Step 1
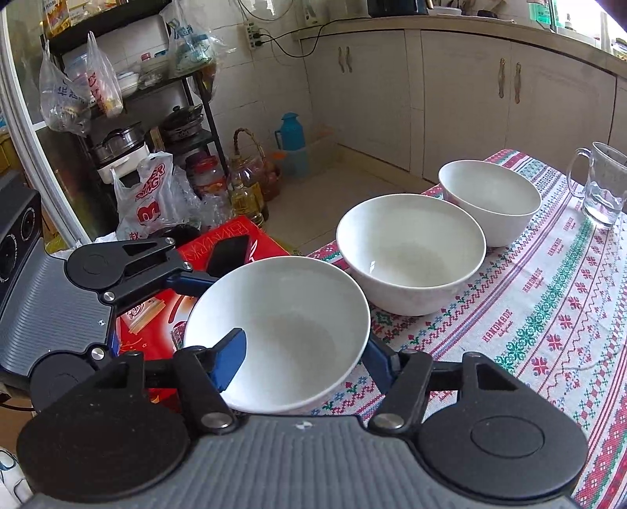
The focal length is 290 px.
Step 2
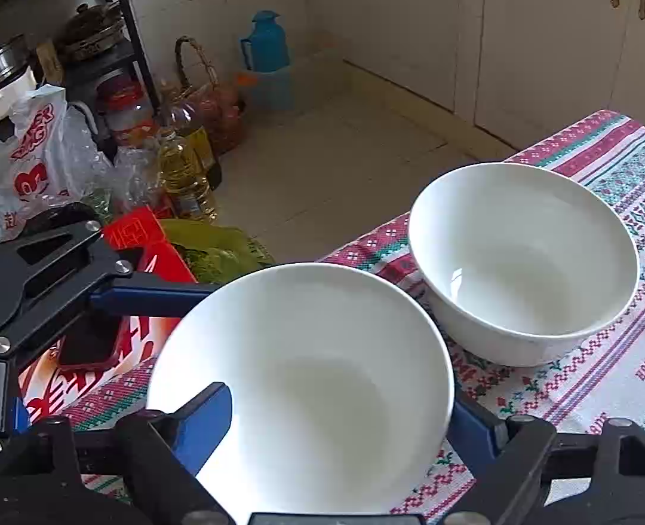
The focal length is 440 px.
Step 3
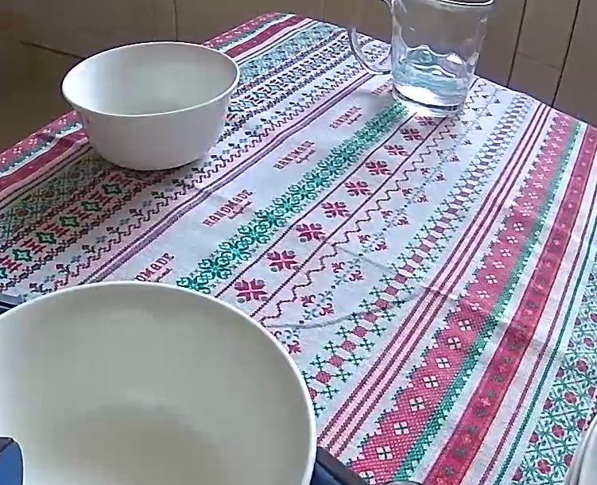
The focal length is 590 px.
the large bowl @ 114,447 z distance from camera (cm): 15.3
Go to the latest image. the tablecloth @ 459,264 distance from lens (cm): 32.6
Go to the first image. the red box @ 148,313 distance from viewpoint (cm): 44.7
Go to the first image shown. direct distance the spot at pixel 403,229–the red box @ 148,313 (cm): 42.4
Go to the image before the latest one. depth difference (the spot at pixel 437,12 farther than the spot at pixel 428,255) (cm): 84.6
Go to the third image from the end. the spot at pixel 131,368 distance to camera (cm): 7.4
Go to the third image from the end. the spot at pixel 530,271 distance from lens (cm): 21.5
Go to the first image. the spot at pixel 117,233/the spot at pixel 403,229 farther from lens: spot at pixel 117,233
